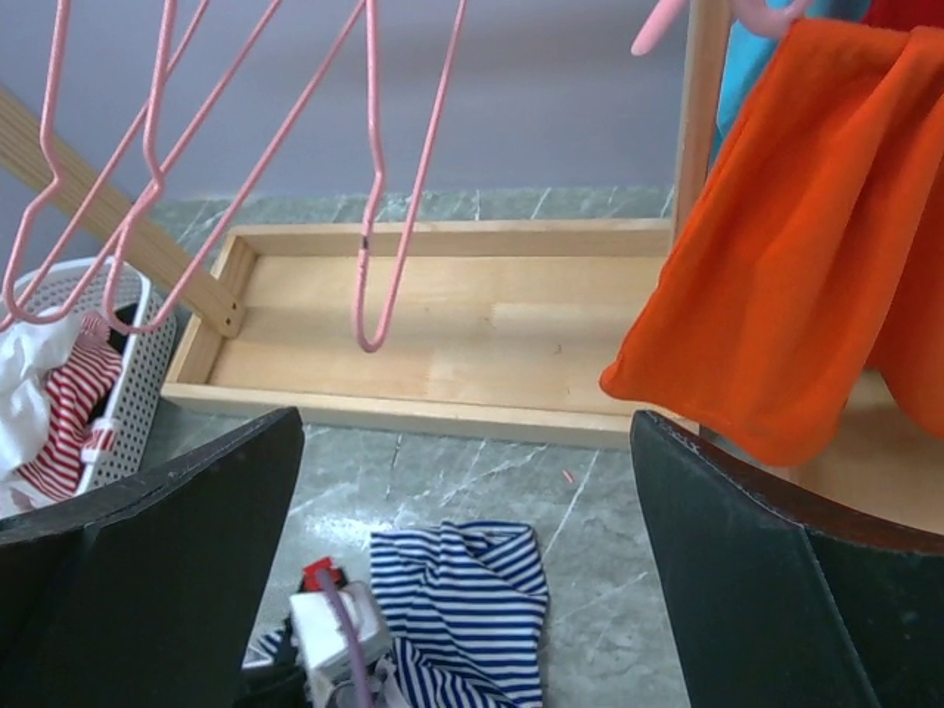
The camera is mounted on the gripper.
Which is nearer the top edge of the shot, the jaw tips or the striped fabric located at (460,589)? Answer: the jaw tips
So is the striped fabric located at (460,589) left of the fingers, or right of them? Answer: left
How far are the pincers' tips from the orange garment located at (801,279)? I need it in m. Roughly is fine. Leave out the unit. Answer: 0.19
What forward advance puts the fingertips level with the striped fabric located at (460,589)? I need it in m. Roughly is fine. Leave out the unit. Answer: 0.08
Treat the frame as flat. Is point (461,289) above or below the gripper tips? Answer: above
